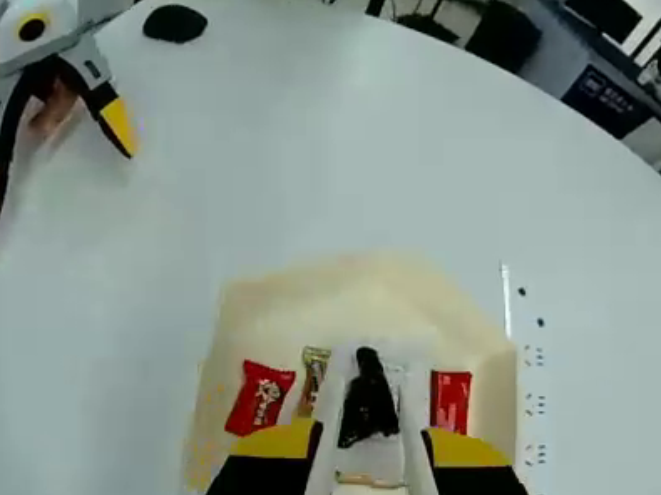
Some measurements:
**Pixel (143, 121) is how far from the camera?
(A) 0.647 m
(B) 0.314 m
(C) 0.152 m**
B

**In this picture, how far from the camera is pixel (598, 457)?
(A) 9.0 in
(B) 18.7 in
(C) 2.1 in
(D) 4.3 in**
A

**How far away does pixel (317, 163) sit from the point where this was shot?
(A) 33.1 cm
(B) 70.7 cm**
A

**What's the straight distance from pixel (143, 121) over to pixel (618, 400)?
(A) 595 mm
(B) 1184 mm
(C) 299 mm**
A

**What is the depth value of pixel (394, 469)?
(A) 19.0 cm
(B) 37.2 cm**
A

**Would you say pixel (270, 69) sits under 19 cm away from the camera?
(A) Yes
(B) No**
B

